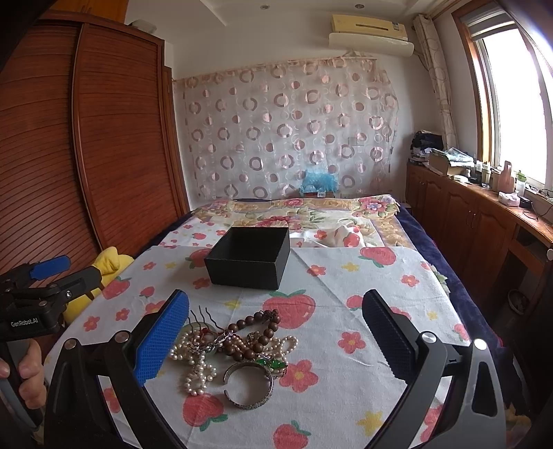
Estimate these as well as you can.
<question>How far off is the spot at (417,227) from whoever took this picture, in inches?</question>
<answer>40.4 inches.</answer>
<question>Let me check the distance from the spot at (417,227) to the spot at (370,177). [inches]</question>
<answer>44.4 inches.</answer>
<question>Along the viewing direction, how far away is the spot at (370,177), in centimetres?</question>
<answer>200.1 centimetres.</answer>
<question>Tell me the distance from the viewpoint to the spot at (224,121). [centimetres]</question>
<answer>197.4 centimetres.</answer>
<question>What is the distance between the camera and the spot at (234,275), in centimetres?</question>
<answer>35.0 centimetres.</answer>
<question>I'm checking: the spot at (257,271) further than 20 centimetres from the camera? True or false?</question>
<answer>True.</answer>
